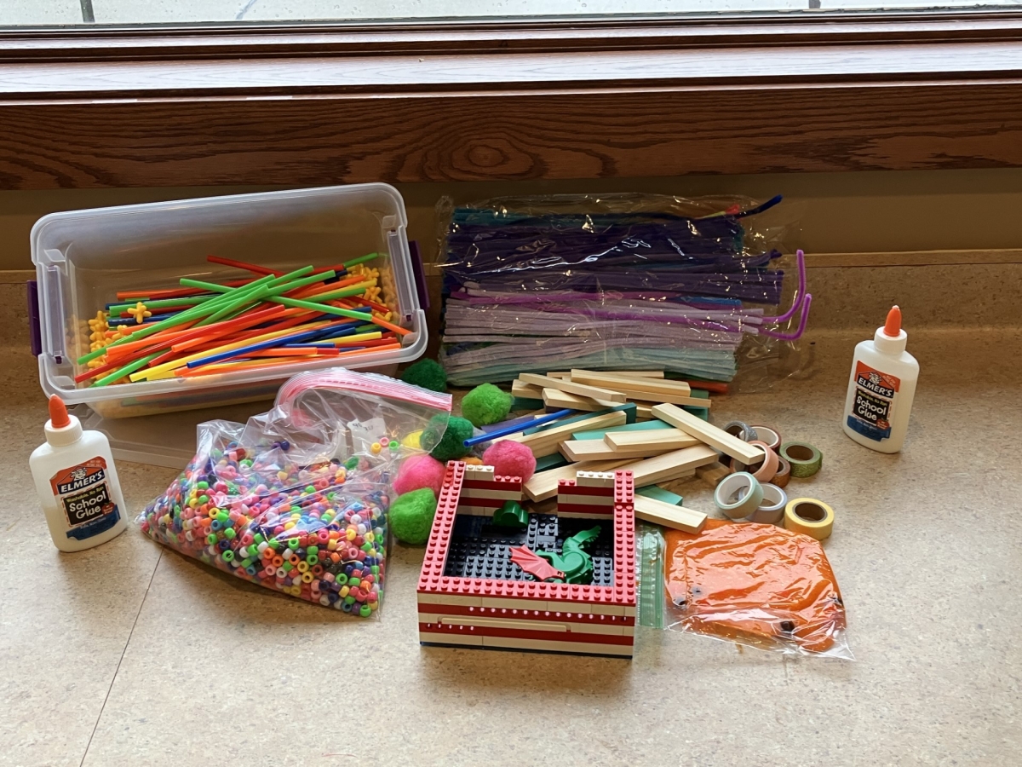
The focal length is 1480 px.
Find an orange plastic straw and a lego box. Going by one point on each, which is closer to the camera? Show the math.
Orange plastic straw: at (267, 364), depth ~ 126.4 cm
Lego box: at (518, 594), depth ~ 106.3 cm
Comparison: 106.3 < 126.4
Answer: lego box
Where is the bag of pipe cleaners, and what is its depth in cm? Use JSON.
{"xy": [619, 288], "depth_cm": 133.9}
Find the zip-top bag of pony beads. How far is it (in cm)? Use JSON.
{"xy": [301, 487], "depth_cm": 119.2}
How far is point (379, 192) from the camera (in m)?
1.316
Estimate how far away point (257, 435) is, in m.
1.238
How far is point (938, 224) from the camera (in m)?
1.373
